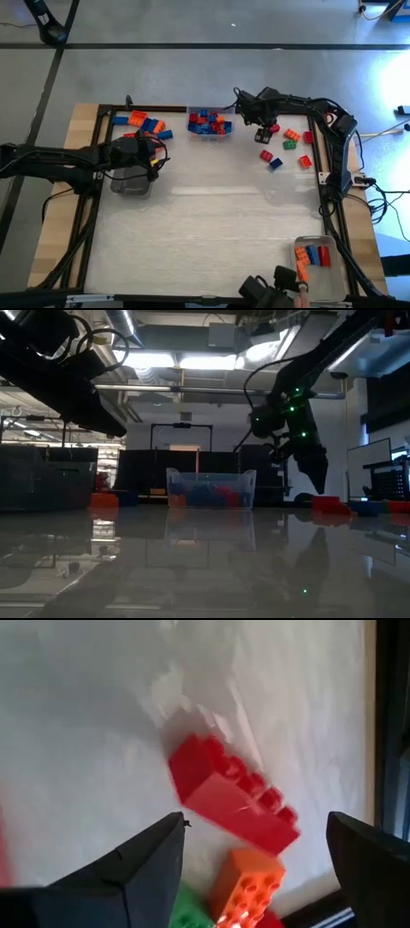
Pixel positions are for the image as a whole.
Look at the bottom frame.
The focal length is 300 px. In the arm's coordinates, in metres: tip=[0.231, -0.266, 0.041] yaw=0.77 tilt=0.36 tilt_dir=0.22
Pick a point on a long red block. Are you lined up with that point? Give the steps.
Long red block: at (228, 799)
Spot straight below the gripper: (237, 805)
Offset right in the picture ≈ -0.004 m
Offset up in the picture ≈ 0.004 m
Picture right, in the arm's axes = (cos(yaw), sin(yaw)) = (cos(0.77), sin(0.77)) = (0.718, 0.696)
Picture up, in the arm's axes = (-sin(yaw), cos(yaw)) = (-0.696, 0.718)
Move = offset right * picture right + offset up * picture up = -0.004 * (0.718, 0.696) + 0.004 * (-0.696, 0.718) = (-0.006, 0.000) m
New position = tip + move = (0.231, -0.266) + (-0.006, 0.000) = (0.225, -0.266) m
Length of the move = sqrt((-0.006)^2 + 0.000^2) = 0.006 m
Lined up (within 0.02 m)? 0.006 < 0.02, so yes
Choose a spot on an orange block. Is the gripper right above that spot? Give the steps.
Orange block: at (247, 882)
Spot straight below the gripper: (237, 805)
Offset right in the picture ≈ 0.014 m
Offset up in the picture ≈ -0.072 m
Picture right, in the arm's axes = (cos(yaw), sin(yaw)) = (cos(0.77), sin(0.77)) = (0.718, 0.696)
Picture up, in the arm's axes = (-sin(yaw), cos(yaw)) = (-0.696, 0.718)
Move = offset right * picture right + offset up * picture up = 0.014 * (0.718, 0.696) + (-0.072) * (-0.696, 0.718) = (0.060, -0.042) m
New position = tip + move = (0.231, -0.266) + (0.060, -0.042) = (0.291, -0.308) m
Length of the move = sqrt(0.060^2 + (-0.042)^2) = 0.073 m
Lined up (within 0.02 m)? 0.073 >= 0.02, so no
